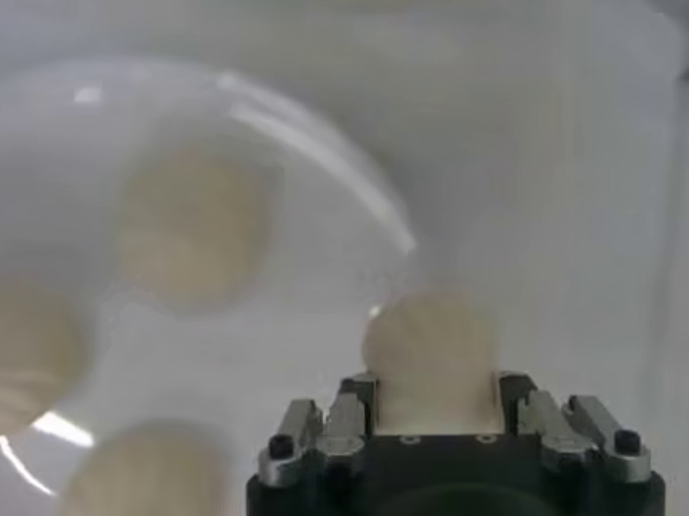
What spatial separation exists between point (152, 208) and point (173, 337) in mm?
74

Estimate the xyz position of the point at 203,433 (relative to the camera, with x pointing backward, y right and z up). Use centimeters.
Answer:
(-32.0, -8.0, -10.2)

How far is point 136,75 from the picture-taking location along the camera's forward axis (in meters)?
0.288

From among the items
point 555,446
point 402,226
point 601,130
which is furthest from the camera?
point 601,130

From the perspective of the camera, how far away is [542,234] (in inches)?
14.53

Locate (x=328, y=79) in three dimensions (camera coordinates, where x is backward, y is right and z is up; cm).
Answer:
(-33.7, -0.9, 11.2)

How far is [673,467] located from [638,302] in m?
0.137

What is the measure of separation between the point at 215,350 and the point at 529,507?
0.748 ft

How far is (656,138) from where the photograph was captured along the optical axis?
38.8cm

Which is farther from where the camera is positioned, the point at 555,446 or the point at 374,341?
the point at 374,341

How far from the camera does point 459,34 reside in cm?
35.5

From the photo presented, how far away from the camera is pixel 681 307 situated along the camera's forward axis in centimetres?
38.9

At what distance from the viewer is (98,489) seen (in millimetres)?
303

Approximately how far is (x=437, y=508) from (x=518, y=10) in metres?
0.351

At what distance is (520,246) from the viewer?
366 millimetres

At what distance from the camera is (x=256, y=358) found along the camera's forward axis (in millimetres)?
325

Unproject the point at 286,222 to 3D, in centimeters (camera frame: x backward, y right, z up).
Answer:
(-32.1, -3.3, 2.1)

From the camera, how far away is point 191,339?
0.318 metres

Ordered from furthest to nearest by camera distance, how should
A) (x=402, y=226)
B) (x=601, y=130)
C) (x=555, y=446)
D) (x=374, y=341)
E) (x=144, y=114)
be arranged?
1. (x=601, y=130)
2. (x=402, y=226)
3. (x=144, y=114)
4. (x=374, y=341)
5. (x=555, y=446)

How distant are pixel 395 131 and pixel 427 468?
0.802 feet

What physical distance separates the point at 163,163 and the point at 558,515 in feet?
0.858

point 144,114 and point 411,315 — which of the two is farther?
point 144,114
